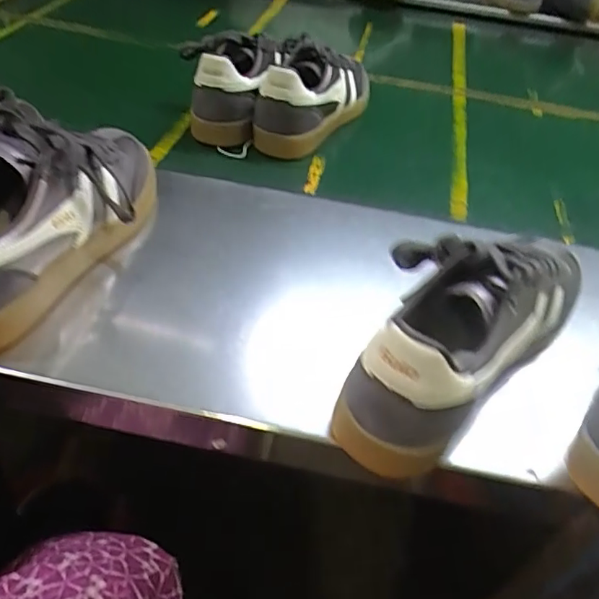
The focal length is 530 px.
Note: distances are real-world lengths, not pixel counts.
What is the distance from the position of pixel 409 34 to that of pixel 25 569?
1.15 metres

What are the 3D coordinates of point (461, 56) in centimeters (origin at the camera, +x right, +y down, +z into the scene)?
(26.5, -39.7, 87.4)

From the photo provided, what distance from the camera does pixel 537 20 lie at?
98.6 cm

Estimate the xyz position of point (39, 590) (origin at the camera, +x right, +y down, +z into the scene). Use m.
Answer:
(-0.194, 0.217, 0.399)

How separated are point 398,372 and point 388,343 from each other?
0.01 meters

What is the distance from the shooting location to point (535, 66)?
102.7 cm

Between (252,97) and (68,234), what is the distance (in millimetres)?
299

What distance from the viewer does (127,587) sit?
0.42m

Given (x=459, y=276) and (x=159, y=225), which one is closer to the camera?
(x=459, y=276)

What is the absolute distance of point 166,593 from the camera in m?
0.46

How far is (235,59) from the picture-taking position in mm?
589

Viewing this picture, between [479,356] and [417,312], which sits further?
[417,312]

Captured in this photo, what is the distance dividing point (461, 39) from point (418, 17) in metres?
0.24

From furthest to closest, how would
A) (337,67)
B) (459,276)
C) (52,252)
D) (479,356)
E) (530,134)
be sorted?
1. (530,134)
2. (337,67)
3. (52,252)
4. (459,276)
5. (479,356)

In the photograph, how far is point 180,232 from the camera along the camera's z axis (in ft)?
1.93

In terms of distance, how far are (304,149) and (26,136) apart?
0.998ft

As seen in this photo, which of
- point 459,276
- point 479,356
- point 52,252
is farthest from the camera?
point 52,252

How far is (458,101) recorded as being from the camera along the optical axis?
0.79m

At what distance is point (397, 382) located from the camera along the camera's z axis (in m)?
0.27

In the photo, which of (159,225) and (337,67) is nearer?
(159,225)

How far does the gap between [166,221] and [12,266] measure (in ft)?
0.83

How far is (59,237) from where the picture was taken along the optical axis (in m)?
0.38

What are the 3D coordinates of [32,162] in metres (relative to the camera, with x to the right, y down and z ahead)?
(-0.179, -0.092, 0.358)
